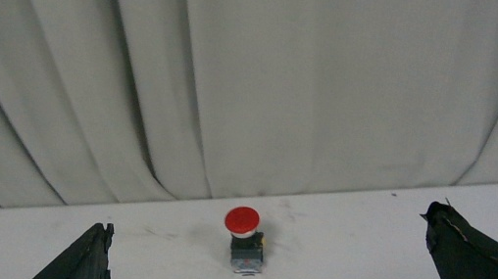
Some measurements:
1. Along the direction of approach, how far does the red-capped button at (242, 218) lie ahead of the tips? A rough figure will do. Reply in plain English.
Only counting the approach direction, the red-capped button at (242, 218) is forward of the fingertip plane by 24 cm.
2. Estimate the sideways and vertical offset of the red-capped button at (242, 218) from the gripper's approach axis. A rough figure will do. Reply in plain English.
The in-plane displacement from the gripper axis to the red-capped button at (242, 218) amounts to 2 cm to the right and 21 cm down.
